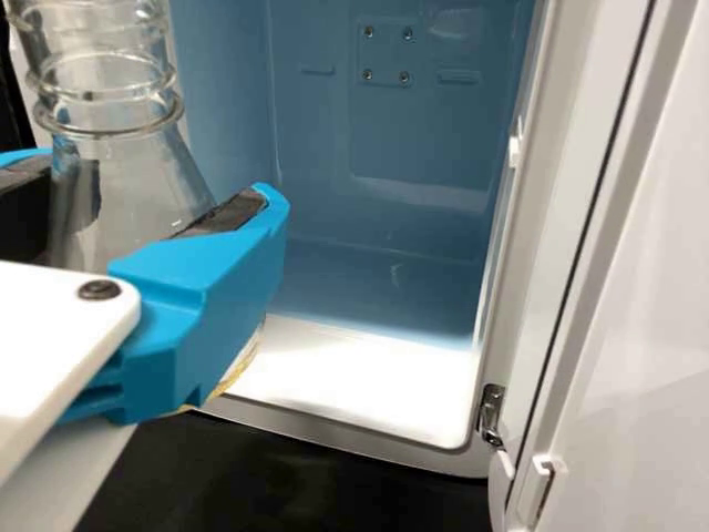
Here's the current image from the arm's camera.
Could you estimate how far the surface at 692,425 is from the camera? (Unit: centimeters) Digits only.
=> 12.0
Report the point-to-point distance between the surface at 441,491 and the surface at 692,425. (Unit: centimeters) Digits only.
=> 18.0
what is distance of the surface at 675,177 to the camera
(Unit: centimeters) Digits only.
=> 12.6
